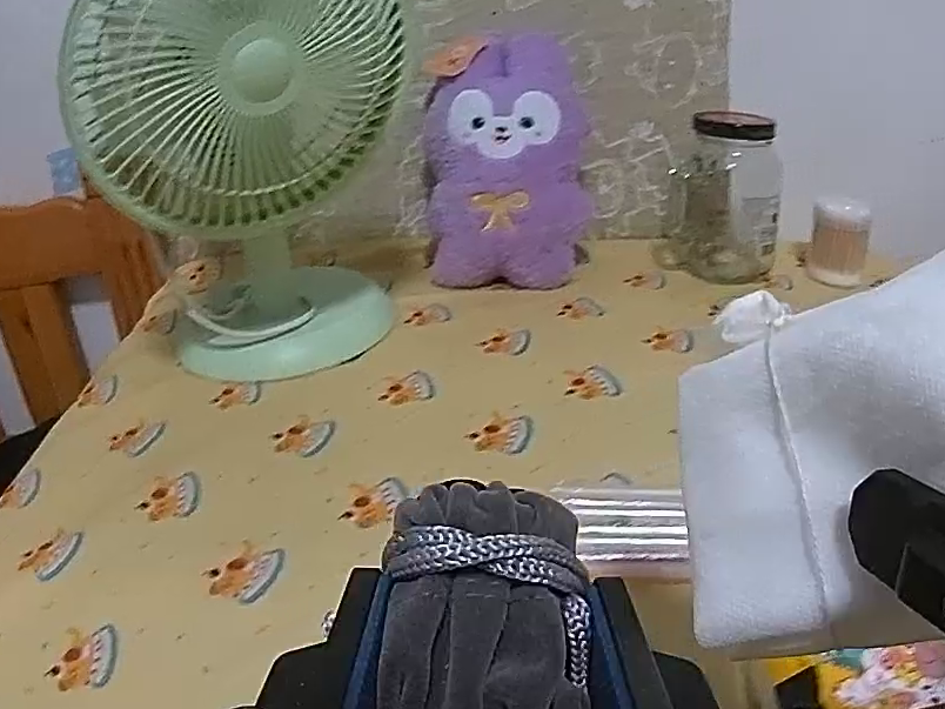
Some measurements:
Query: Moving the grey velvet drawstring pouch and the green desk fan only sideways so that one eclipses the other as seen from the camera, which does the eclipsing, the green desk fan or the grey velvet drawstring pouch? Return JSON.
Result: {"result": "the grey velvet drawstring pouch"}
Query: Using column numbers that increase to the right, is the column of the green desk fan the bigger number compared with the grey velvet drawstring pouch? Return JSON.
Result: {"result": "no"}
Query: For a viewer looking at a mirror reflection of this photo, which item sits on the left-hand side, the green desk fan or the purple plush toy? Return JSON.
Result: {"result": "the purple plush toy"}
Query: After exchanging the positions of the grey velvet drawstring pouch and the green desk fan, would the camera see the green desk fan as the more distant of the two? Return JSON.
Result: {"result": "no"}
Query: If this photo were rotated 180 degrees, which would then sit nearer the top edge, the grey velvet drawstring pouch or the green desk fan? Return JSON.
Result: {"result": "the grey velvet drawstring pouch"}
